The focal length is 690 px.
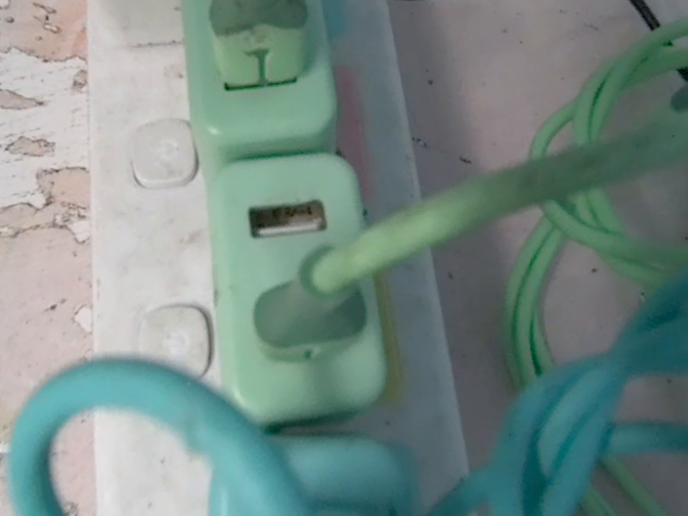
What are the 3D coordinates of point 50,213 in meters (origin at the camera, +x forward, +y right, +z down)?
(0.186, -0.081, -0.012)

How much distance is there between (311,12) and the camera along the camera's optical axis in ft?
0.376

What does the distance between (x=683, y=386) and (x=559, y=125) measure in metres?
0.071

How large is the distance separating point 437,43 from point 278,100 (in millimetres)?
109

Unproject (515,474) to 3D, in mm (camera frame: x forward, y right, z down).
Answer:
(78, 18, 21)

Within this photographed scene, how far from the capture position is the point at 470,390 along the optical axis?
0.610 feet

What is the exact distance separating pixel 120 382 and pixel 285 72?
6.0 cm

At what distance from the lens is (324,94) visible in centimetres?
11.4

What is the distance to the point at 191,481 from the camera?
0.146m

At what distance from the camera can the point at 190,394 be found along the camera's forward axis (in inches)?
2.70

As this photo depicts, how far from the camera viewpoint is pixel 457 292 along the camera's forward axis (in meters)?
0.191

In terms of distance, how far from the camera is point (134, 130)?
160mm

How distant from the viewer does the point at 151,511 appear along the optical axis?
144 millimetres

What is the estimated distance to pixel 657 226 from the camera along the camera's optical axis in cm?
20.0

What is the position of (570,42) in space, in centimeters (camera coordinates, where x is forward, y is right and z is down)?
(21.1, 6.9, -6.3)
